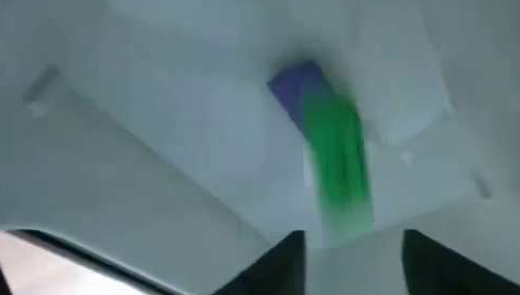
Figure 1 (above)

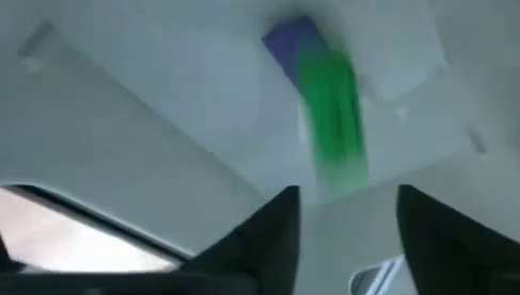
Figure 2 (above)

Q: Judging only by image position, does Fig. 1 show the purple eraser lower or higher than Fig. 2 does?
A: lower
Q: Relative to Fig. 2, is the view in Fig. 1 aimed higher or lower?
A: higher
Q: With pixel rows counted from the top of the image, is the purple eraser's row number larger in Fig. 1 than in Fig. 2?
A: yes
